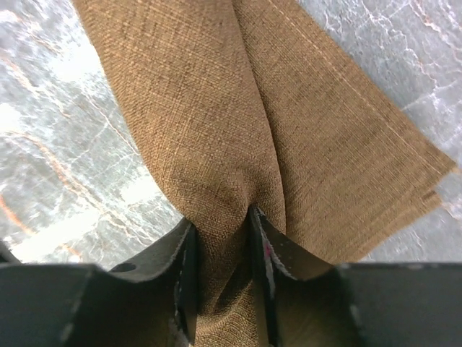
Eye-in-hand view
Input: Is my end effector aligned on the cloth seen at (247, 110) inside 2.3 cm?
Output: no
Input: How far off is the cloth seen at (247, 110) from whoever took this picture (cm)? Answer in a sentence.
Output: The distance from the camera to the cloth seen at (247, 110) comes out to 11.6 cm.
